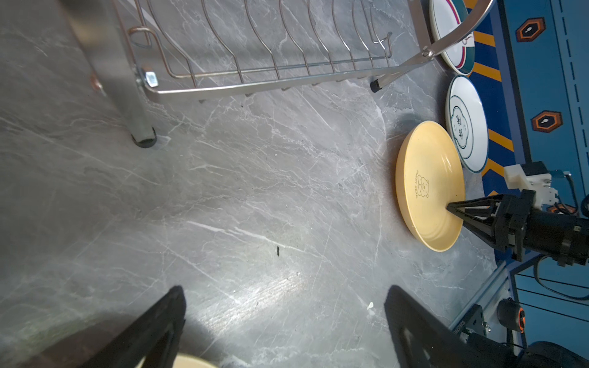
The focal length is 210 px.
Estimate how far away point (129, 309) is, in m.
0.15
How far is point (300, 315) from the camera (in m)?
0.22
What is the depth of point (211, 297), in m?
0.18
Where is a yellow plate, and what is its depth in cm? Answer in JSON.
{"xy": [428, 174], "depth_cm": 37.6}
